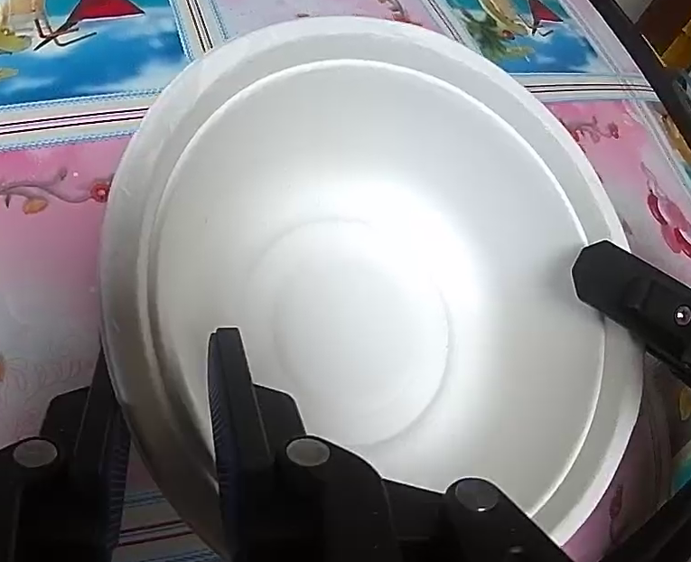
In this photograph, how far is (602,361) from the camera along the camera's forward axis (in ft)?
0.52

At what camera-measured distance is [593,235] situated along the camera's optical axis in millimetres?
166

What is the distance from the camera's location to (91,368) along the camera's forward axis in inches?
6.04

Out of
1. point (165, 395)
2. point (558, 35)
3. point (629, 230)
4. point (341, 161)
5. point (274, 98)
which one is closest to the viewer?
point (165, 395)

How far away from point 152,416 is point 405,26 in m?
0.12

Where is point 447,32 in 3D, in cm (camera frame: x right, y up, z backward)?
(6.3, 13.1, -28.3)

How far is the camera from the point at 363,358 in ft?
0.56

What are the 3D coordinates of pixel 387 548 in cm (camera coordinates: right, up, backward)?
(0.8, -3.5, -6.7)

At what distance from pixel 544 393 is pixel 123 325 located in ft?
0.42

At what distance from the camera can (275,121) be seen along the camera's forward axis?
143 mm

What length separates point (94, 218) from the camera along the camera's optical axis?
0.563ft

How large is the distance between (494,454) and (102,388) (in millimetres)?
117

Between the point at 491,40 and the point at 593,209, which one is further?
the point at 491,40

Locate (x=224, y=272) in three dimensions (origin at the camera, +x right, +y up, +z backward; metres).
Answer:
(-0.032, 0.002, -0.146)

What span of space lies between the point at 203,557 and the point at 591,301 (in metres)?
0.13

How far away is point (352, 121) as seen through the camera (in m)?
0.16

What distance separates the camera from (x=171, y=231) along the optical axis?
0.12 metres

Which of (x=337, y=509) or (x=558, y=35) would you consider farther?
(x=558, y=35)

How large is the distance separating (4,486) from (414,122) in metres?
0.14

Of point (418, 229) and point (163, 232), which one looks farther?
point (418, 229)

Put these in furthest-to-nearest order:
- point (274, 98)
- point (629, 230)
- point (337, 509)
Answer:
1. point (629, 230)
2. point (274, 98)
3. point (337, 509)

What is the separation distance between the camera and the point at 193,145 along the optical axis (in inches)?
4.82

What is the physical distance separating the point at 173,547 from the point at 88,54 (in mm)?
189
